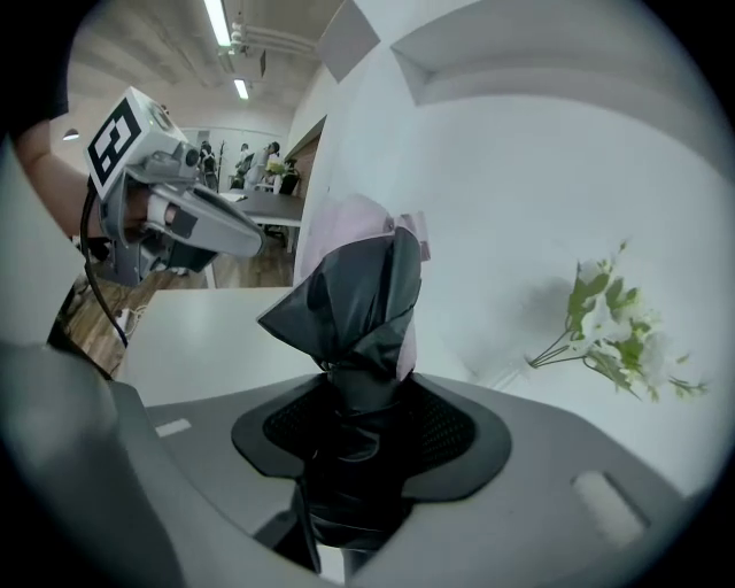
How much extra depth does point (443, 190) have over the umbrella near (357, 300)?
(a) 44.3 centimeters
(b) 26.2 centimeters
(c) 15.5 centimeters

b

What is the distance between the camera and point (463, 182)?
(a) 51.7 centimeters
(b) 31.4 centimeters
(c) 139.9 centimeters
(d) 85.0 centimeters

b

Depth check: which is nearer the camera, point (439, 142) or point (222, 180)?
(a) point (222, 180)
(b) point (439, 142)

b

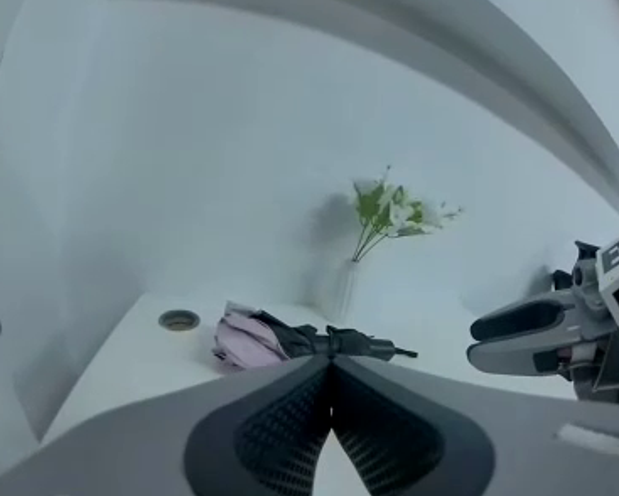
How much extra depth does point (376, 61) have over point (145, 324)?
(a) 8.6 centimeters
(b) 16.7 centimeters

a

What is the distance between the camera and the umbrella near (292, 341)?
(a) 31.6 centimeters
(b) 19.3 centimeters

a

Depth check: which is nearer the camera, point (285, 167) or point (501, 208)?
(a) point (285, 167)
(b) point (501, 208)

a

